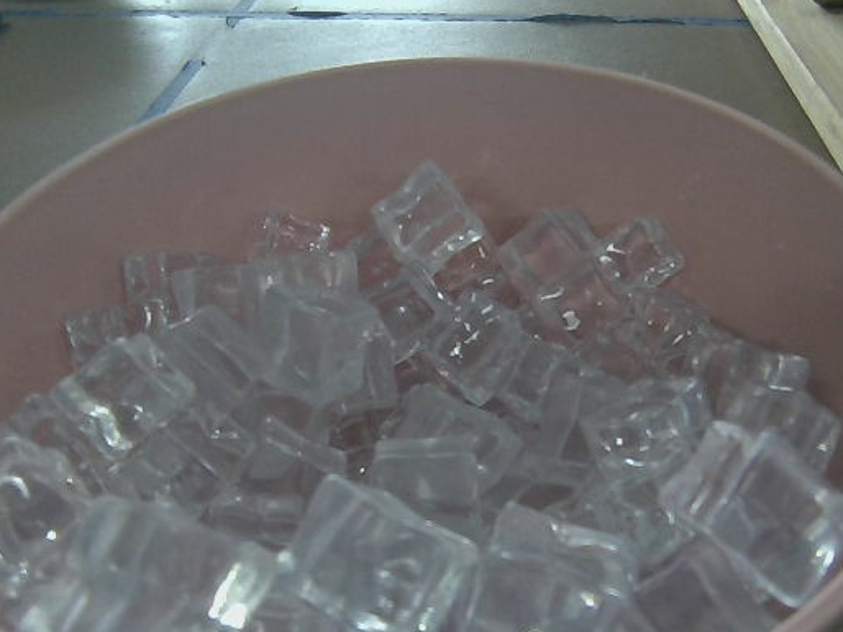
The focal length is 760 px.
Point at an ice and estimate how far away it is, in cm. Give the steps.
Position in the image: (345, 545)
Endpoints: (301, 526), (446, 613)
Size in the image = √((446 - 301)² + (613 - 526)²) = 169 px
True size ≈ 2.7 cm
Distance from the camera = focal length × true size / size in the image = 760 × 2.7 / 169 = 12.1 cm
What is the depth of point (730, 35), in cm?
47.5
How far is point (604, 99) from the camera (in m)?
0.22
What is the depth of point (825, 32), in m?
0.43
